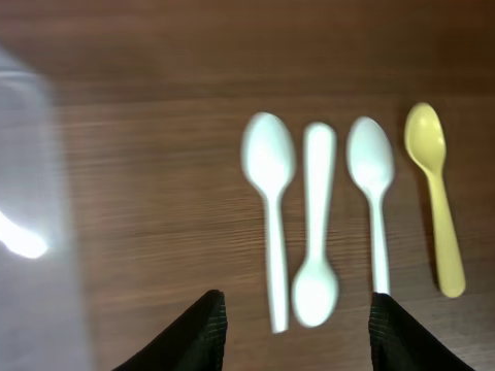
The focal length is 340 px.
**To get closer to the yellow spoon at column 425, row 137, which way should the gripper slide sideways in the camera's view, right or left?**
right

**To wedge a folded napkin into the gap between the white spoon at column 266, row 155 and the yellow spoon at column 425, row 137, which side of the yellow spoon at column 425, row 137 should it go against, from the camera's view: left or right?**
left

